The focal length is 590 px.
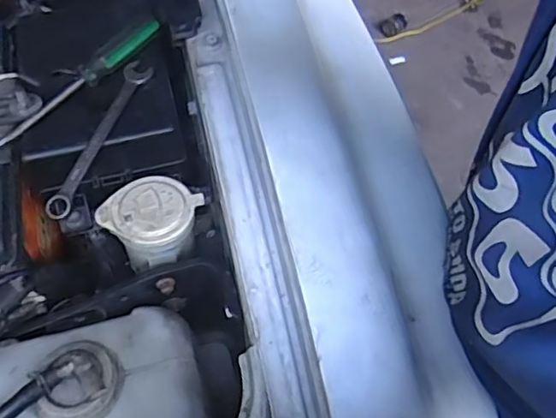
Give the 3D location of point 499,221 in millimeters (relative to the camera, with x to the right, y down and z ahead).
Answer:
(133, 7, 355)

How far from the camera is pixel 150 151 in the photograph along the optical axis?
1.579 ft

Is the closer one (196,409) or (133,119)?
(196,409)

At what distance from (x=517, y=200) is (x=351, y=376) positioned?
0.140 m

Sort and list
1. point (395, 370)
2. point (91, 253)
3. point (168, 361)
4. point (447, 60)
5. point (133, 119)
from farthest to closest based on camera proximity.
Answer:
point (447, 60) → point (91, 253) → point (133, 119) → point (168, 361) → point (395, 370)

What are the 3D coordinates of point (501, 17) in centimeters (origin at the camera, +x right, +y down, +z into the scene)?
(77.7, -66.4, 204.7)

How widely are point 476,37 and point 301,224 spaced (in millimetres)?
1879

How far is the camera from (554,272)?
26.4 centimetres

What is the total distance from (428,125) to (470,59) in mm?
402

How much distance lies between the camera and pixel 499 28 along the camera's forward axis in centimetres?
205.3

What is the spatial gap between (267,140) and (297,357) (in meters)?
0.146

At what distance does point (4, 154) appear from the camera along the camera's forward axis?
0.449 meters

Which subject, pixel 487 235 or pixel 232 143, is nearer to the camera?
pixel 487 235

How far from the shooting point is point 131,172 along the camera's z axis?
484 millimetres

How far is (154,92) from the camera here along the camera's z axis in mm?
482

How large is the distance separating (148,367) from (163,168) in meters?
0.168

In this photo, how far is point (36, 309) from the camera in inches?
16.93

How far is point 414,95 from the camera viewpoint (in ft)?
5.813

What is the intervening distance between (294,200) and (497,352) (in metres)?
0.155

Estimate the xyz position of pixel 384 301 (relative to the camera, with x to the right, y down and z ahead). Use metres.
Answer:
(0.068, 0.059, 0.374)

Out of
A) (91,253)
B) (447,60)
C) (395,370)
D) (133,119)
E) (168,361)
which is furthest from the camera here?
(447,60)

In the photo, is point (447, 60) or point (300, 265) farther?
point (447, 60)

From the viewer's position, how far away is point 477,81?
76.43 inches
